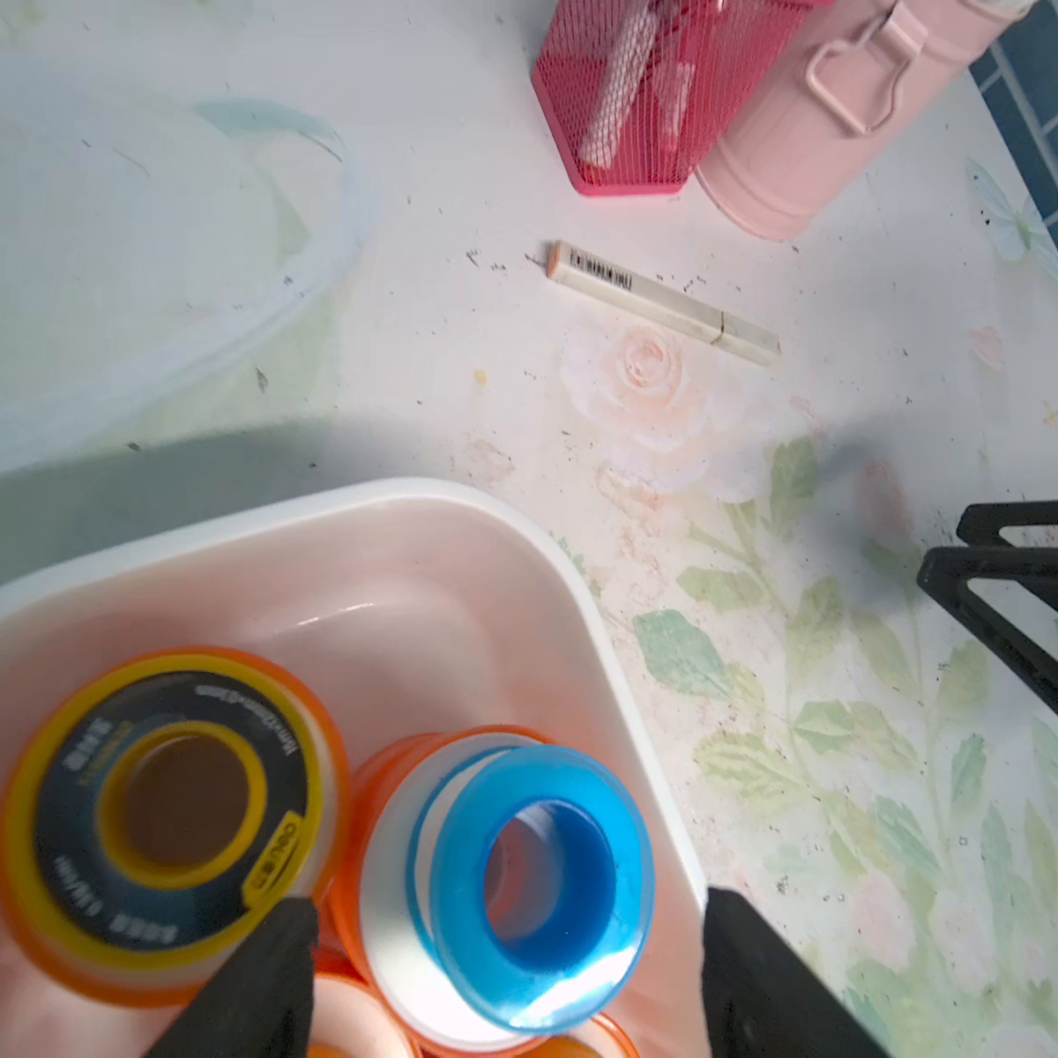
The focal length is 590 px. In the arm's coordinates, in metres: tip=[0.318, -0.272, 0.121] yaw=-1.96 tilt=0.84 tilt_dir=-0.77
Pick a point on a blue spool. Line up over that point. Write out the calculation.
Blue spool: pixel (530, 878)
Spot straight below the gripper: (441, 862)
Gap right in the image ~ 0.029 m
Gap up in the image ~ -0.008 m
Image right, in the arm's axes = (cos(yaw), sin(yaw)) = (cos(-1.96), sin(-1.96)) = (-0.379, -0.925)
Image up, in the arm's axes = (-sin(yaw), cos(yaw)) = (0.925, -0.379)
Move = gap right * image right + gap up * image up = 0.029 * (-0.379, -0.925) + (-0.008) * (0.925, -0.379) = (-0.018, -0.024) m
Target = tip + move = (0.318, -0.272) + (-0.018, -0.024) = (0.300, -0.296) m
Length of the move = sqrt((-0.018)**2 + (-0.024)**2) = 0.030 m
Lined up to begin with (within 0.02 m)? 0.030 >= 0.02, so no
